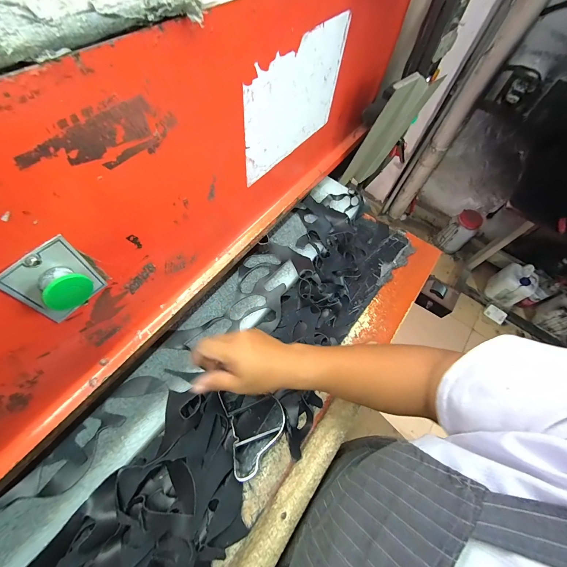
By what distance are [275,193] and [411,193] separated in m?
1.614

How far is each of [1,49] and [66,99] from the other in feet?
0.123

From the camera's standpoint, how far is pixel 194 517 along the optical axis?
37.1cm

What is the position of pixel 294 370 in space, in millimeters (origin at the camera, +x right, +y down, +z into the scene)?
(13, 103, 328)

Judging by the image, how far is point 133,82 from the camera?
8.66 inches

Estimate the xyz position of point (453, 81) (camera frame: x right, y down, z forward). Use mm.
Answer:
(839, -995, 1367)

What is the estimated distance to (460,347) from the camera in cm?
172.8

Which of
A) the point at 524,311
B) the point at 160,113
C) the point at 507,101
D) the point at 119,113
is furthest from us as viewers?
the point at 524,311

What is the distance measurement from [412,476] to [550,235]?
6.341 feet

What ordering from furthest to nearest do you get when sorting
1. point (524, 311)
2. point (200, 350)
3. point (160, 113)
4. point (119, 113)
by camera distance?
point (524, 311) → point (200, 350) → point (160, 113) → point (119, 113)

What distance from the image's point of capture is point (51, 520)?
13.71 inches

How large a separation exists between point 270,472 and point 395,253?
1.622ft

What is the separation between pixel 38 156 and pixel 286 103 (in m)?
0.323

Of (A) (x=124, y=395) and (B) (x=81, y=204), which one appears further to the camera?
(A) (x=124, y=395)

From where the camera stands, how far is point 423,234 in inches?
86.05

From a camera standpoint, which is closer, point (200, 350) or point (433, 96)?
point (200, 350)

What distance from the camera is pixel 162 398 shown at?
1.404 ft

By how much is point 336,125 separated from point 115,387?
25.45 inches

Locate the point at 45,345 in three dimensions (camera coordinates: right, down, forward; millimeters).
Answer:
(-258, 67, 301)

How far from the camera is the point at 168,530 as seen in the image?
0.363m

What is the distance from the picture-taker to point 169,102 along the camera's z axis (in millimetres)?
255

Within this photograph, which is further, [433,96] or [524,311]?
[524,311]

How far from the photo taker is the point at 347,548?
214 millimetres
